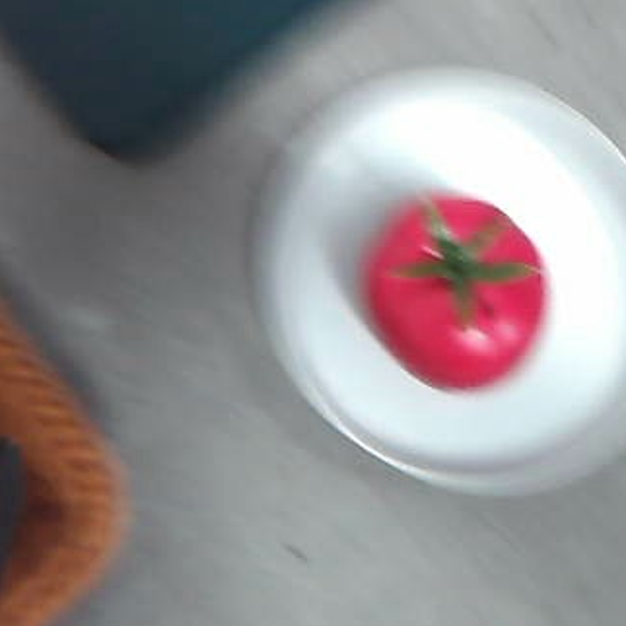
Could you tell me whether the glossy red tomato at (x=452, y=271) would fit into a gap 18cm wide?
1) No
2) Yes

2)

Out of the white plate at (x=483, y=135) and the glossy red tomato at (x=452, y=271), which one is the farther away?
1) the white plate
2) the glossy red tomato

1)

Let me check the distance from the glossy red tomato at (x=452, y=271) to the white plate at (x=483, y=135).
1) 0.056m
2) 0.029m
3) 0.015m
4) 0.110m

4)

